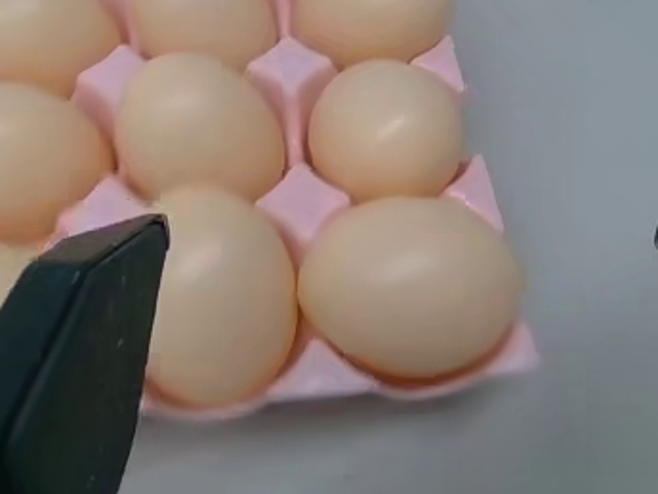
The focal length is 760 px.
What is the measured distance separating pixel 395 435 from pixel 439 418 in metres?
0.01

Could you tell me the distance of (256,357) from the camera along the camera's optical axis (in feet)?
0.50

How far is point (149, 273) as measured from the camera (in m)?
0.10

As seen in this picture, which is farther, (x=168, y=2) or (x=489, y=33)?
(x=489, y=33)

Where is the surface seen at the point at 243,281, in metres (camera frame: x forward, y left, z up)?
(0.153, 0.017, -0.007)

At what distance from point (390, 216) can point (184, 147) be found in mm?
49

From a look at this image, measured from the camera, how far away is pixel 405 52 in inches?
8.01

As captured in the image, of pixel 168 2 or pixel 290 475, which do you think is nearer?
pixel 290 475

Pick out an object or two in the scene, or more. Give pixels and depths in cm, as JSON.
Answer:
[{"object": "eggs", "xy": [409, 285], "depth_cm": 15.1}, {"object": "egg carton", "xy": [300, 208], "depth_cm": 17.4}]

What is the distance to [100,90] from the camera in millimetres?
192

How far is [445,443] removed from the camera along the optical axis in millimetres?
170

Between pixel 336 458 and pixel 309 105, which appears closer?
pixel 336 458

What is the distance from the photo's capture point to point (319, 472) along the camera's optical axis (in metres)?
0.17

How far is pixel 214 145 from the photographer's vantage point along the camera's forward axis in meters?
0.17

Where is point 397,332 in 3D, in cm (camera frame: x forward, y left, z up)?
(15.1, -1.4, -1.7)

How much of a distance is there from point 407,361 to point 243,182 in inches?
2.23

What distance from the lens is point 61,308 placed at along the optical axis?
71mm

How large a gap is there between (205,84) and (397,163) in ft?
0.16
